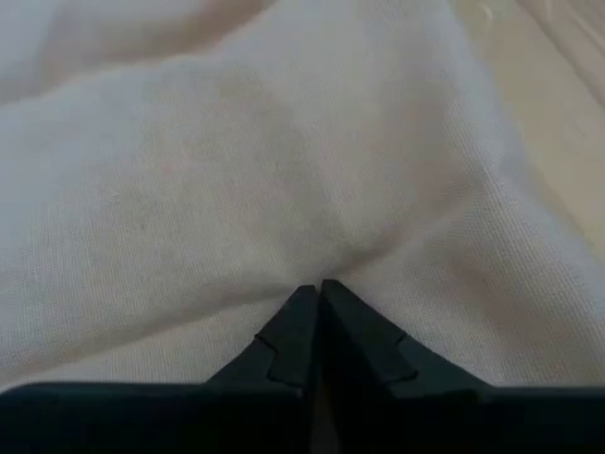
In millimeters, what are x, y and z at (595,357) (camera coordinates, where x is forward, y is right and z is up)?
(101, 71, -32)

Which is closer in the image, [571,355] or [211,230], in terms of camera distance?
[571,355]

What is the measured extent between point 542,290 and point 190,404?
10.1 centimetres

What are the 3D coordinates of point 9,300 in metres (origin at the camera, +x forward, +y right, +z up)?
(0.117, -0.088, -0.022)

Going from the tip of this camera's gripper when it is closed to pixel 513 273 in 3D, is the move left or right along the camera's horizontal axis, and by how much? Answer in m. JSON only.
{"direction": "right", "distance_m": 0.049}

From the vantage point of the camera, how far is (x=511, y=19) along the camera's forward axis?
6.03 inches

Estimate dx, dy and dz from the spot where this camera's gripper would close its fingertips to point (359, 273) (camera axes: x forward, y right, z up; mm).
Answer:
(9, 11, 7)

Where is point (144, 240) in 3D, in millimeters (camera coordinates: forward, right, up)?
(123, -49, -4)

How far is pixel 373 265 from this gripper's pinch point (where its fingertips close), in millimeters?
20

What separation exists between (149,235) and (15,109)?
3.25 inches

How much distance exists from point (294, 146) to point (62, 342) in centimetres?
9.0

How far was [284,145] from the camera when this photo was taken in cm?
13.1

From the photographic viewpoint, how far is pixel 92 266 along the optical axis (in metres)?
0.120

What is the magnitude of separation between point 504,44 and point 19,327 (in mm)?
185

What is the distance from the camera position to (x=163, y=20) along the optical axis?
159 mm

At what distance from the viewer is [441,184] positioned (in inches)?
4.80

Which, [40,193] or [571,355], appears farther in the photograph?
[40,193]

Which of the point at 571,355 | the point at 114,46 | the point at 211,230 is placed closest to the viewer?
the point at 571,355

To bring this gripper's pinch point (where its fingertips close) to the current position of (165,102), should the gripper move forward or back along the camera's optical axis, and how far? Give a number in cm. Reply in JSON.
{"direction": "forward", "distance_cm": 3.2}

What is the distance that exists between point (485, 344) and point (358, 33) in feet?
0.375

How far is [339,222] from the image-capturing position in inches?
4.73

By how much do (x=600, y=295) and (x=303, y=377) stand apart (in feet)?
0.291

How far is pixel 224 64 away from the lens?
0.476 ft

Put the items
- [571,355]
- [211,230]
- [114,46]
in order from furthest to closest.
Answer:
[114,46], [211,230], [571,355]

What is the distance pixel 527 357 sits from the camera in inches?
4.17

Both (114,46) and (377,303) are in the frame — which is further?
(114,46)

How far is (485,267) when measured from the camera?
0.110 metres
